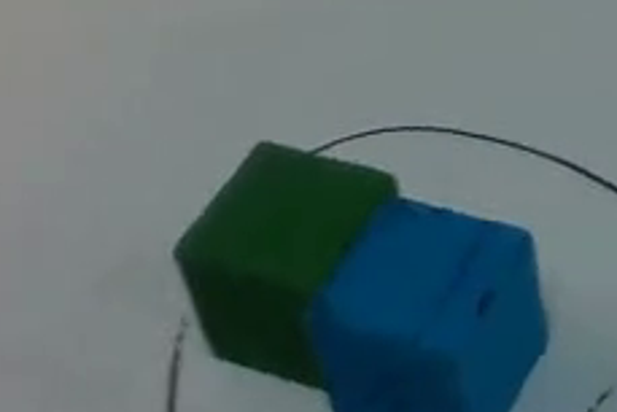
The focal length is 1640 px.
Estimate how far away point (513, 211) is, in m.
0.549
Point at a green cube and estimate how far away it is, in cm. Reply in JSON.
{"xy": [260, 251], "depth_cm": 47.0}
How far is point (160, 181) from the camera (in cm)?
57.7
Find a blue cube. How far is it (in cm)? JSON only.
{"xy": [427, 332], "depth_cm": 44.5}
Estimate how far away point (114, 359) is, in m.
0.522
